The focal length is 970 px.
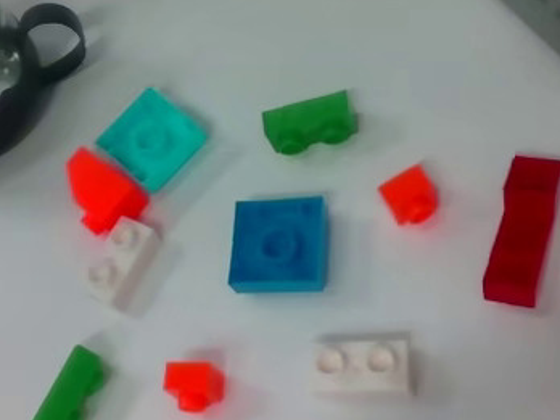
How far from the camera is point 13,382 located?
1.166ft

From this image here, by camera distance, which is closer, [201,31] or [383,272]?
[383,272]

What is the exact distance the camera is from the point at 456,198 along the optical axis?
1.094ft

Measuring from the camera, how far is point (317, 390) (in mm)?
318

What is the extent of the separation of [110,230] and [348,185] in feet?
0.294

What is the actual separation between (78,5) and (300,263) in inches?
6.85

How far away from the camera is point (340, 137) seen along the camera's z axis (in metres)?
0.350

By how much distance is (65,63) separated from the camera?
1.322 feet

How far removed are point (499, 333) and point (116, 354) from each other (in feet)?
0.434

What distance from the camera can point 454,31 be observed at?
361mm

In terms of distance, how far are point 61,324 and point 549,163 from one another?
0.181 meters

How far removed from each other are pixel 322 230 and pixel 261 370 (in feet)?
0.168

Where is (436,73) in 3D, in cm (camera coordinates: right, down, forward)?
(5.7, -5.0, 35.6)

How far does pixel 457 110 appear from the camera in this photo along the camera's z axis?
1.139 feet

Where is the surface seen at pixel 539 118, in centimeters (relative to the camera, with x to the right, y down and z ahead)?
(8.7, -3.1, 33.6)

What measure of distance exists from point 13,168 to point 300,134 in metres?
0.127

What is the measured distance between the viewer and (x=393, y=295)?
32.6 cm

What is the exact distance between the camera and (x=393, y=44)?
366 millimetres

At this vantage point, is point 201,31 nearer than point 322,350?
No

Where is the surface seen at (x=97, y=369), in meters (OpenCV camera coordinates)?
(-0.064, 0.055, 0.339)
